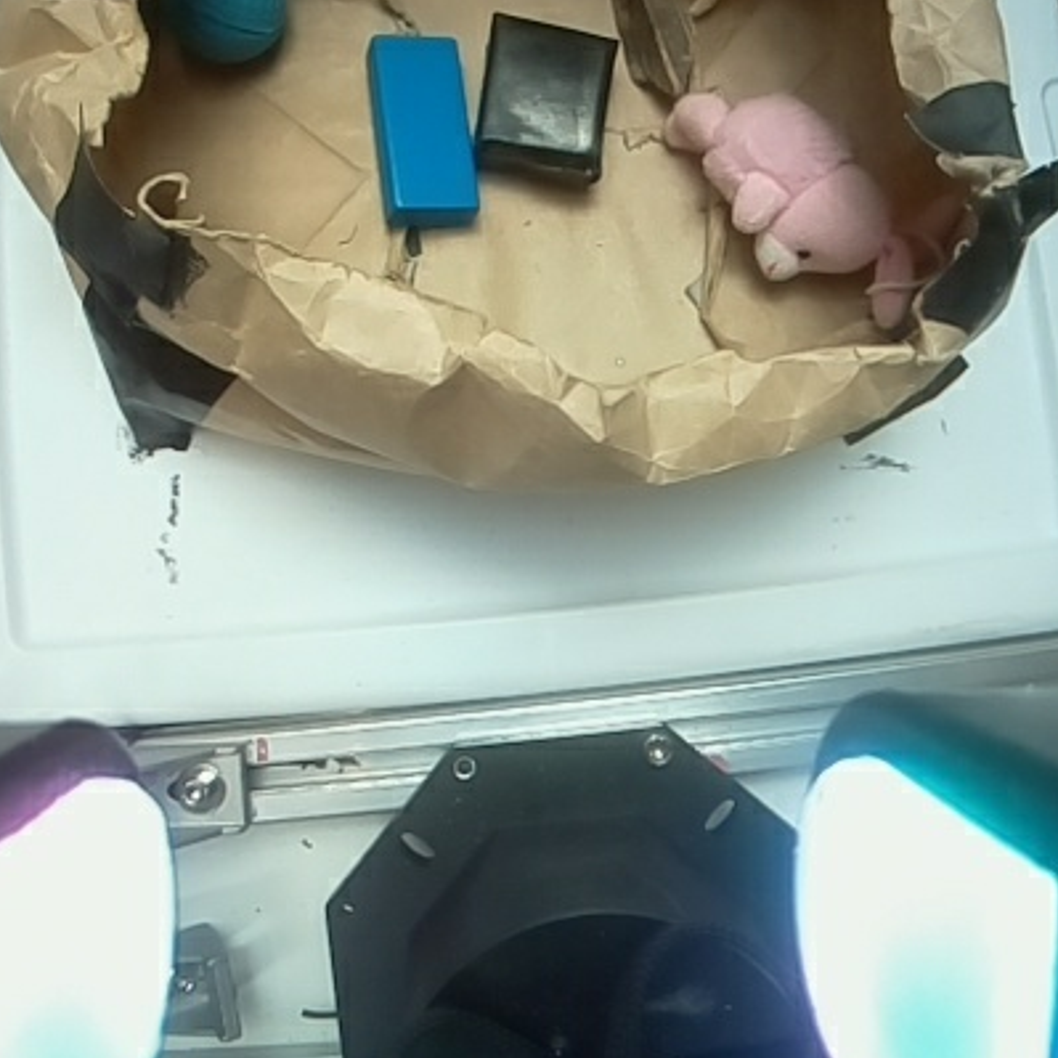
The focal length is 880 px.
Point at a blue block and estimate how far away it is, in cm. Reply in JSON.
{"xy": [425, 147], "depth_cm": 28.8}
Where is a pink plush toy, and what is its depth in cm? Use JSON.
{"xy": [812, 208], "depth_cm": 26.8}
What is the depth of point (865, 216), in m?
0.27
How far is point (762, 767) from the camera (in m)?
0.29
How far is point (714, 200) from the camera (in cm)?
29.9
